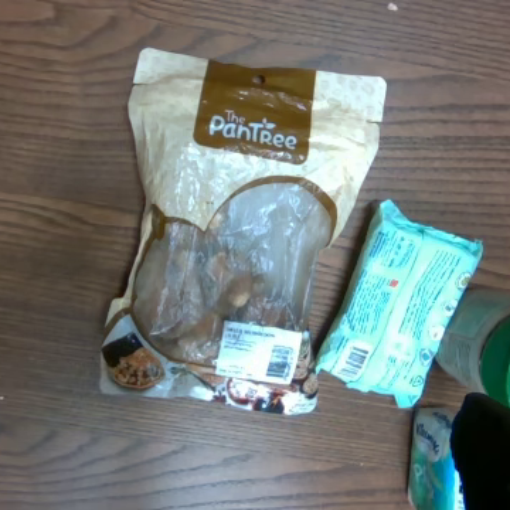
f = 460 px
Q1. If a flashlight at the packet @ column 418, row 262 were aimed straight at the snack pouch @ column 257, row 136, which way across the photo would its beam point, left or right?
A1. left

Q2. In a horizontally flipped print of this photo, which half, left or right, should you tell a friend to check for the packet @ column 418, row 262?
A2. left

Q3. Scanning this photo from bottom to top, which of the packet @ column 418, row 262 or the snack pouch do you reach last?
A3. the snack pouch

